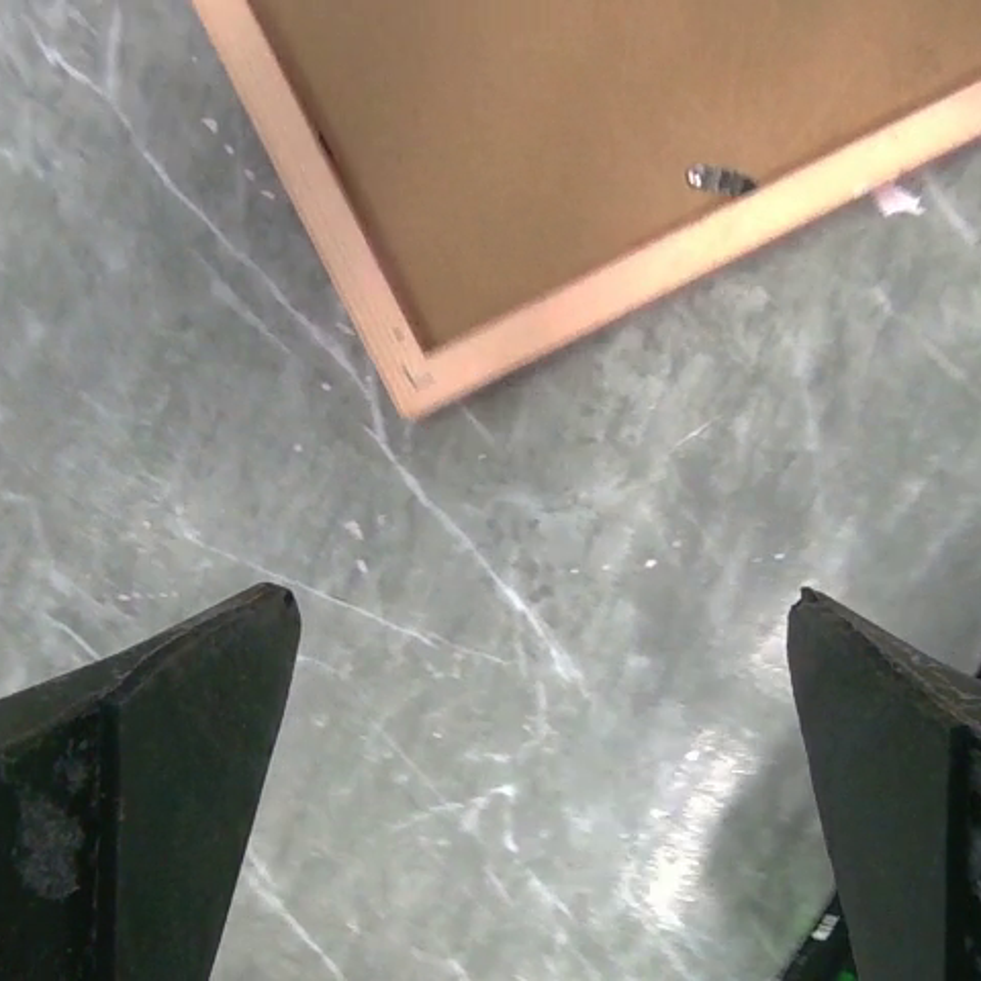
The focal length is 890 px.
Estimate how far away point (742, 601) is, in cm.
30.5
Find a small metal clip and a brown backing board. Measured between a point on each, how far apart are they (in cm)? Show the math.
Small metal clip: at (724, 182), depth ≈ 28.8 cm
Brown backing board: at (489, 127), depth ≈ 28.8 cm
Gap across the image ≈ 7.9 cm
Depth gap = 28.8 − 28.8 = 0.0 cm
Distance = √(gap across the image² + depth gap²) = √(7.9² + 0.0²) = 7.9 cm
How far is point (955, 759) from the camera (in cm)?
8.3
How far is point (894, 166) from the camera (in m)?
0.283
